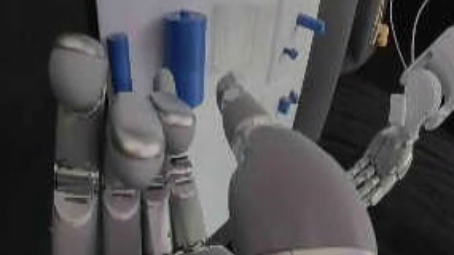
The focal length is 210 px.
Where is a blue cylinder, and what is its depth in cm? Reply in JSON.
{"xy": [182, 31], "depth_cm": 14.2}
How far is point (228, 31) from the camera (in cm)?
21.1
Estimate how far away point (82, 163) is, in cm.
7.3
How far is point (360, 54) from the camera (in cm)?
123.8
